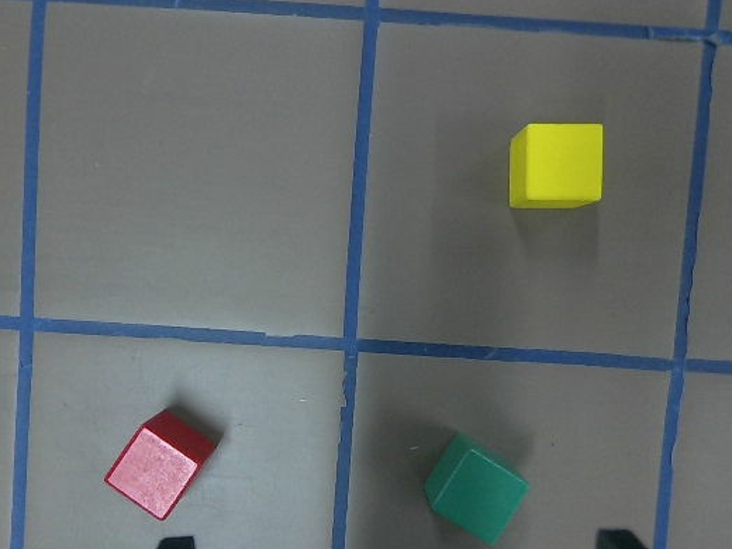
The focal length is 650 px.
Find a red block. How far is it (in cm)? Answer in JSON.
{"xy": [162, 458], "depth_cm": 43.3}
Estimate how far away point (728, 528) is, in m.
0.49
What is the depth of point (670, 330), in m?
0.48
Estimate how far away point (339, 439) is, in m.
0.48
